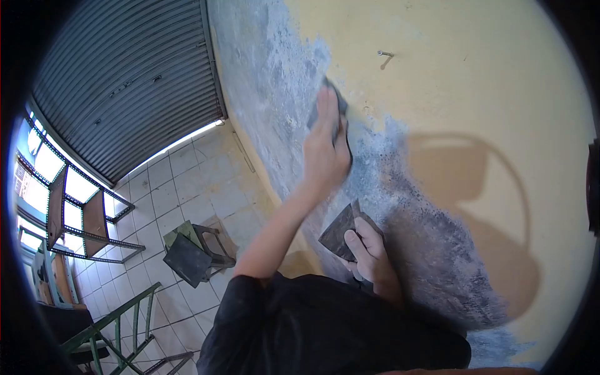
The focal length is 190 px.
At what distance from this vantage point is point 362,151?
28.5 centimetres

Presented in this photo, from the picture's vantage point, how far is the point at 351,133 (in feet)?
0.949

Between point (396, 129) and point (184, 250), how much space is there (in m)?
1.164

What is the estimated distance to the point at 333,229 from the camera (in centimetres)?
26.6

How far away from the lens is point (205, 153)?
1.679m

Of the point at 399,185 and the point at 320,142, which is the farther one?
the point at 320,142

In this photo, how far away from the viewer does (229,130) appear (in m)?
1.802

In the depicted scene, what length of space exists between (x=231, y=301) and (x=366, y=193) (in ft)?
0.969

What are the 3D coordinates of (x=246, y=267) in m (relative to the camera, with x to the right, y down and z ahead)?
(-0.115, 0.151, 0.329)

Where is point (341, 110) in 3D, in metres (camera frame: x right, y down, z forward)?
(0.052, -0.119, 0.274)

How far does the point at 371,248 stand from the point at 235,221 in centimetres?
136.3

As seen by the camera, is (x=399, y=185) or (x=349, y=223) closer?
(x=399, y=185)

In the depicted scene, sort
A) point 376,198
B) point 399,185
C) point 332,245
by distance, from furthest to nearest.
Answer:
point 376,198
point 332,245
point 399,185

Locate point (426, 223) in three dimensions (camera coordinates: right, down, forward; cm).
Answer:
(16.1, 4.9, 22.2)

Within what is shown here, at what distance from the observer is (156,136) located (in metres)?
1.389

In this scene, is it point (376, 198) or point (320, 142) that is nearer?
point (320, 142)

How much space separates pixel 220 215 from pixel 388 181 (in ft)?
4.908

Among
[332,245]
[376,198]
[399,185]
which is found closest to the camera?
[399,185]

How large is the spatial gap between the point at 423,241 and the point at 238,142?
5.939ft

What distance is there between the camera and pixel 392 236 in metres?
0.307

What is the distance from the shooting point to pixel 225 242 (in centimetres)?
137.5

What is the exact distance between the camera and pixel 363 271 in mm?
286

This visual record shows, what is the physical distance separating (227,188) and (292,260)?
818mm
